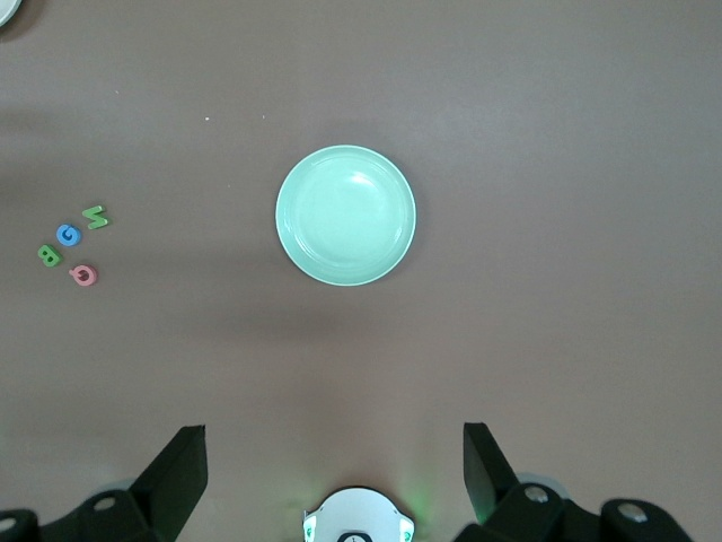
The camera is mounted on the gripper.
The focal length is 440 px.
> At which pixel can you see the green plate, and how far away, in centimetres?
(346,216), 63.8cm
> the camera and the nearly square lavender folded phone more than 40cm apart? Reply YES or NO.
No nearly square lavender folded phone in view.
